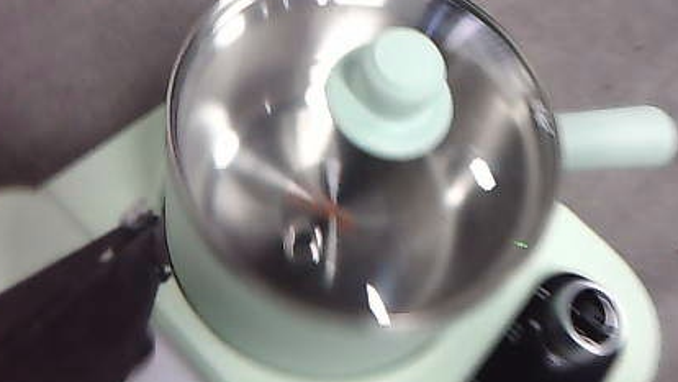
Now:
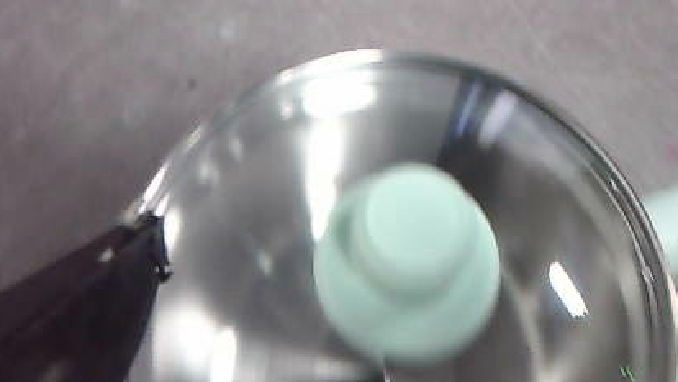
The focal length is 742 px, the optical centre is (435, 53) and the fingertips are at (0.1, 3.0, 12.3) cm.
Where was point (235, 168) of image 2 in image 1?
[261, 24]
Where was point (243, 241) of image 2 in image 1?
[255, 83]
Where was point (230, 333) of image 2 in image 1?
[236, 135]
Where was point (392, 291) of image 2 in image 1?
[381, 102]
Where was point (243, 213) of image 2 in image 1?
[259, 62]
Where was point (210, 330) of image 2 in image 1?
[224, 128]
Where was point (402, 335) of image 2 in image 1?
[380, 136]
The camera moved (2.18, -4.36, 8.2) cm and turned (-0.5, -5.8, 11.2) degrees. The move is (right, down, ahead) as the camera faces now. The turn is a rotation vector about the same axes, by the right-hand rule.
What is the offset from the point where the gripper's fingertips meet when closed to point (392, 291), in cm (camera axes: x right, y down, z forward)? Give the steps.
Same point in image 1: (381, 102)
Lens distortion: small
Without the rotation = (381, 102) rotated by (0.5, 5.8, -11.2) degrees = (466, 98)
Shift in y = 98 - 291 = -193 px
Pixels from centre = 98 - 53 = 45 px
Depth = (focal length × move down - pixels from centre × move ahead) / shift = (742 × (-4.36) - 45 × 8.2) / (-193) = (-3235.12 - 369) / (-193) = -3604.12 / (-193) = 18.7 cm
Right of the camera = (x - centre x) × depth / focal length = (392 - 435) × 18.7 / 742 = -1.1 cm
Down from the camera = (y - centre y) × depth / focal length = (291 - 53) × 18.7 / 742 = 6.0 cm
From the fingertips = (right, down, depth) - fingertips = (-1.1, 6.0, 18.7) - (0.1, 3.0, 12.3) = (-1.2, 3.0, 6.4) cm
Between the fingers? no
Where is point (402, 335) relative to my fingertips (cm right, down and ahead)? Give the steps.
Same point in image 1: (380, 136)
Lens distortion: small
Without the rotation = (380, 136) rotated by (0.5, 5.8, -11.2) degrees = (471, 131)
Shift in y = 131 - 335 = -204 px
Pixels from centre = 131 - 53 = 78 px
Depth = (focal length × move down - pixels from centre × move ahead) / shift = (742 × (-4.36) - 78 × 8.2) / (-204) = (-3235.12 - 639.6) / (-204) = -3874.72 / (-204) = 19.0 cm
Right of the camera = (x - centre x) × depth / focal length = (402 - 435) × 19.0 / 742 = -0.8 cm
Down from the camera = (y - centre y) × depth / focal length = (335 - 53) × 19.0 / 742 = 7.2 cm
From the fingertips = (right, down, depth) - fingertips = (-0.8, 7.2, 19.0) - (0.1, 3.0, 12.3) = (-0.9, 4.2, 6.7) cm
Between the fingers? no
